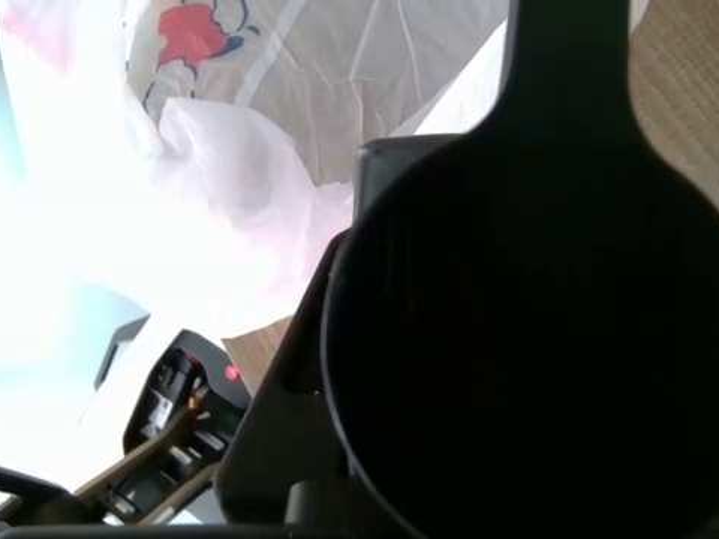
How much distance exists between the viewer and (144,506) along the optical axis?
31.37 inches

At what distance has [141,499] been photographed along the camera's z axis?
2.623ft

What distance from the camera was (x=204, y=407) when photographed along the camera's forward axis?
0.879 metres

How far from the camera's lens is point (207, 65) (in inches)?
10.67

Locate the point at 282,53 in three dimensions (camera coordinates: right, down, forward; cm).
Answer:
(-3.9, -11.2, 25.5)

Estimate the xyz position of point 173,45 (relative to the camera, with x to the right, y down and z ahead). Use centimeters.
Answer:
(-10.2, -12.4, 27.8)

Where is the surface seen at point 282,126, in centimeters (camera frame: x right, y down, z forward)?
(-3.9, -7.3, 25.4)

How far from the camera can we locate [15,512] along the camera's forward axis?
0.582 m

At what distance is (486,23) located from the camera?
0.702 feet

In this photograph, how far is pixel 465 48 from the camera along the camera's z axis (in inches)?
8.61

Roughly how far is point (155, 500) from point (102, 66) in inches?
30.44

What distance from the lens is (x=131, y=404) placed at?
91.8 centimetres

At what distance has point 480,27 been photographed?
215 millimetres
